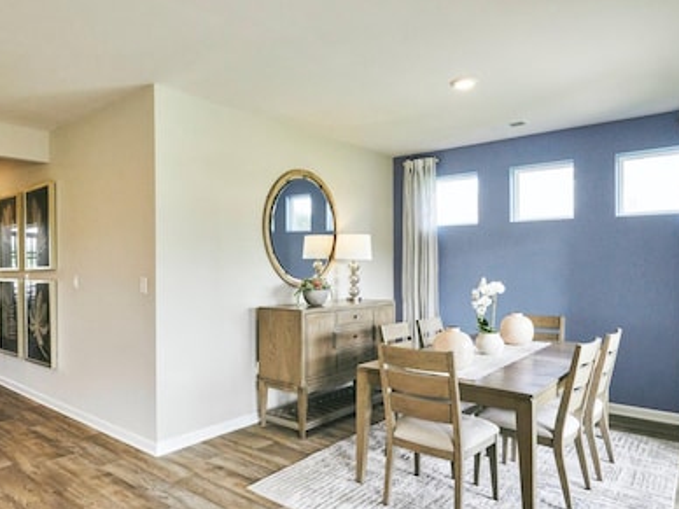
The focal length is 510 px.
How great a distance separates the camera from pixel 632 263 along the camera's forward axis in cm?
496

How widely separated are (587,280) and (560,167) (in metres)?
1.12

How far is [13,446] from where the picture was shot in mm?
3329

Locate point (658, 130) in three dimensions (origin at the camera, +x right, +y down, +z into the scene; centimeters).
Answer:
(263, -105, 488)

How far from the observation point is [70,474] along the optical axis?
9.70ft

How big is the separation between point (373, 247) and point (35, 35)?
399 cm

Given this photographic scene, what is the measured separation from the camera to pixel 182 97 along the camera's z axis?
3.62 metres

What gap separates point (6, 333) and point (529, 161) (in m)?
5.63

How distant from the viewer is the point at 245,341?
4111mm

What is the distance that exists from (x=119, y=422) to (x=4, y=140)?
8.67 ft

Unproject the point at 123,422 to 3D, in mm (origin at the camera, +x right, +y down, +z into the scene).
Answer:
(-1633, 1268, 3616)

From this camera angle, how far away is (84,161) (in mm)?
4015

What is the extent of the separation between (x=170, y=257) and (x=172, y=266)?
0.21 ft

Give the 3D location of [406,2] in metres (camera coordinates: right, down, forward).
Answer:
(0.30, -1.21, 2.57)

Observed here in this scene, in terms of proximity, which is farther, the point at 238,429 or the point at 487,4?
the point at 238,429

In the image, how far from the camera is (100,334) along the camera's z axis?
12.6 feet

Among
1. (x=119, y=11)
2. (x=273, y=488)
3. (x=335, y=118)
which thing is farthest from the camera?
(x=335, y=118)

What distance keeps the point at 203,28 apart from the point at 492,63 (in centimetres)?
184

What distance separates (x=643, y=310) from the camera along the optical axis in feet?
16.1

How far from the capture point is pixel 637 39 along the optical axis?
3251mm

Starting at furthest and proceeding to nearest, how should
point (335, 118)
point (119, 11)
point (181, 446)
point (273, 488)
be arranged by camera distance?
1. point (335, 118)
2. point (181, 446)
3. point (273, 488)
4. point (119, 11)

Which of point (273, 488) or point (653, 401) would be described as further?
point (653, 401)

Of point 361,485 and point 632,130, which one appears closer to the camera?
point 361,485
